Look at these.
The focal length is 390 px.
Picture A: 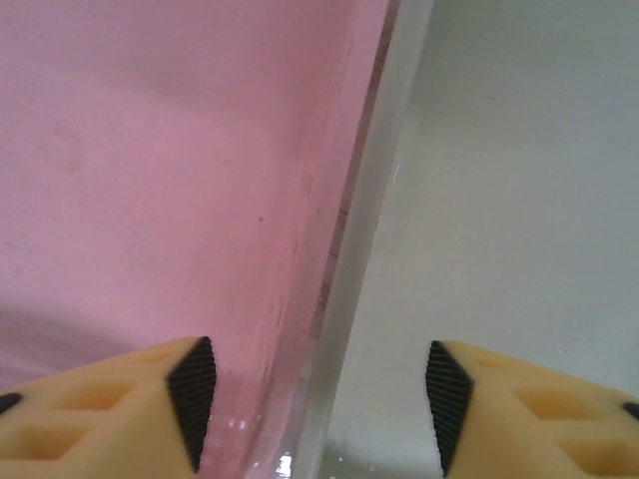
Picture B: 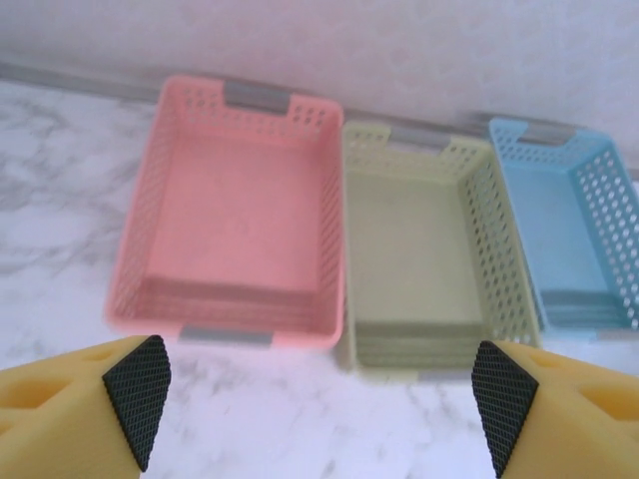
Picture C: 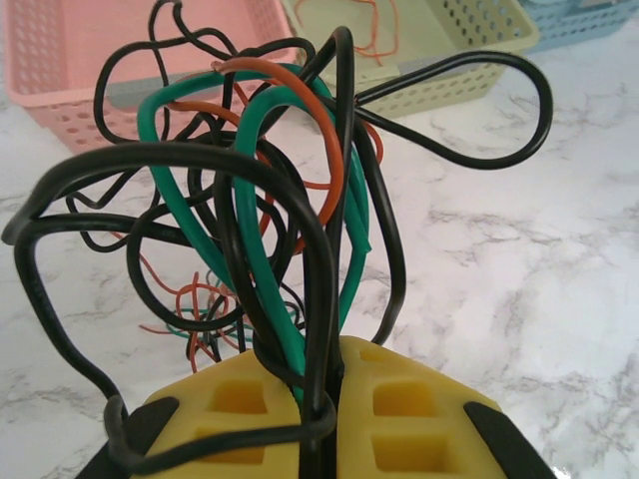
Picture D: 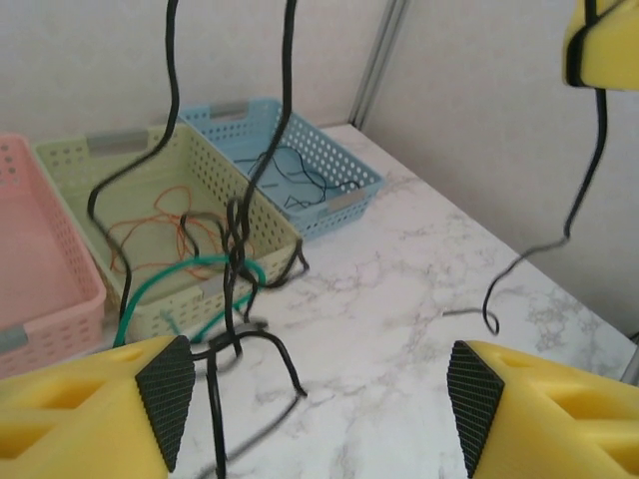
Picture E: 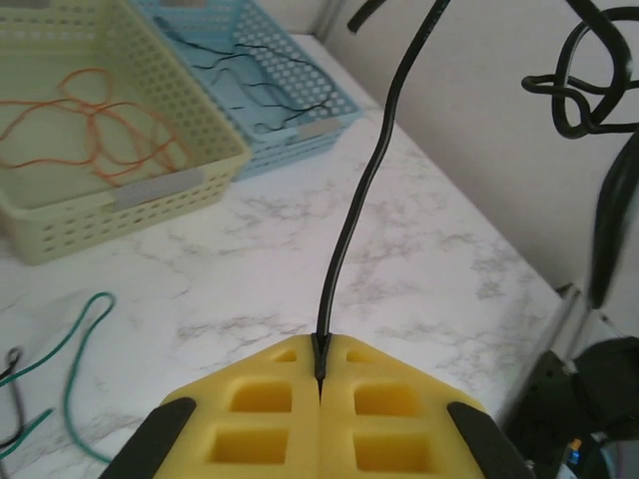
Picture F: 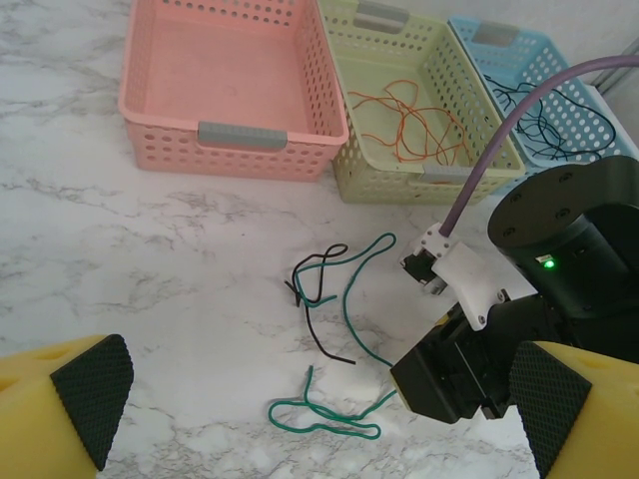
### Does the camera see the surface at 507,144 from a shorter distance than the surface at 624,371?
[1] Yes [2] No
[2] No

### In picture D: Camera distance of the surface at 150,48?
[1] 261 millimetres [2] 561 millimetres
[2] 561 millimetres

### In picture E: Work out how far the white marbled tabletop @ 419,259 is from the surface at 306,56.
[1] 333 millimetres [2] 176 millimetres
[1] 333 millimetres

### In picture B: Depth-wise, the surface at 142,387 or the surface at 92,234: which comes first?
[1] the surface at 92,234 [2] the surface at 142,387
[2] the surface at 142,387

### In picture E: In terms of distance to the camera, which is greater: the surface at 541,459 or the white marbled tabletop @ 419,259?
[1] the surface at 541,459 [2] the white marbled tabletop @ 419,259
[2] the white marbled tabletop @ 419,259

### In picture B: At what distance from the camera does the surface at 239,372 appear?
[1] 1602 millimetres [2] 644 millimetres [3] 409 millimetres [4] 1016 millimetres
[3] 409 millimetres

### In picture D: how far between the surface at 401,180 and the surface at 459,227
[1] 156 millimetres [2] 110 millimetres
[1] 156 millimetres

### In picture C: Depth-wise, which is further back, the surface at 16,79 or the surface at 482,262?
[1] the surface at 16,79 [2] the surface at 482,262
[2] the surface at 482,262

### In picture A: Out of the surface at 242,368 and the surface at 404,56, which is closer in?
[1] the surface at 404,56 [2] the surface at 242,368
[1] the surface at 404,56

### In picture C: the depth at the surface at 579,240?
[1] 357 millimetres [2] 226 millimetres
[1] 357 millimetres

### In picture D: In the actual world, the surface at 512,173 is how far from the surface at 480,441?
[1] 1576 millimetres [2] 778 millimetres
[2] 778 millimetres

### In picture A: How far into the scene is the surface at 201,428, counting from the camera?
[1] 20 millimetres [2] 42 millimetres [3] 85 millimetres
[3] 85 millimetres

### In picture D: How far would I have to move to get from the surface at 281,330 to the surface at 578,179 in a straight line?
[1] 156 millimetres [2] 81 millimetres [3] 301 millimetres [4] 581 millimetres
[4] 581 millimetres

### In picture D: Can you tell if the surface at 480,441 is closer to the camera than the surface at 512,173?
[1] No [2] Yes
[2] Yes

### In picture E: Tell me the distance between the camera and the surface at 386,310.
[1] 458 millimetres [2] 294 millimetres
[1] 458 millimetres

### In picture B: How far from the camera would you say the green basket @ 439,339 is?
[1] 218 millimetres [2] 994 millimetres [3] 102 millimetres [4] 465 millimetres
[4] 465 millimetres

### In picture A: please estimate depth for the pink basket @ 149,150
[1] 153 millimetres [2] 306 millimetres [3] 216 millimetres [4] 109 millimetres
[1] 153 millimetres

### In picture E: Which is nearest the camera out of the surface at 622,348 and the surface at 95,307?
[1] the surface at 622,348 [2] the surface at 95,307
[2] the surface at 95,307

